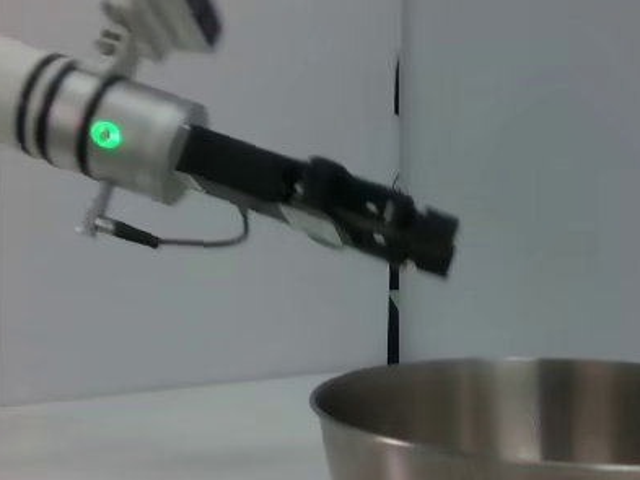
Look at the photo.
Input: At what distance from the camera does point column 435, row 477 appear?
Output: ~0.326 meters
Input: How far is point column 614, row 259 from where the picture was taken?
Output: ~0.773 meters
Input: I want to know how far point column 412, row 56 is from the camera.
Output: ~0.990 meters
